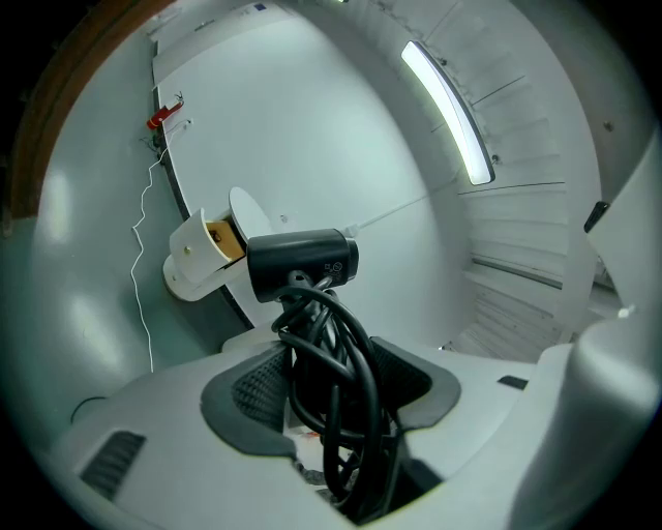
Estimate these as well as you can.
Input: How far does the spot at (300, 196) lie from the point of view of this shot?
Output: 117.4 cm
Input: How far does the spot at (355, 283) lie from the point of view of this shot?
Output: 140.3 cm
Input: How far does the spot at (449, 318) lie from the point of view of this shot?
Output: 168.6 cm
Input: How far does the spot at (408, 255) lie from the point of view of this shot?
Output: 139.8 cm
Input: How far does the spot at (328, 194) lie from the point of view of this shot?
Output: 119.4 cm
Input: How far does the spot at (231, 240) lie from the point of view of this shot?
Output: 79.6 cm
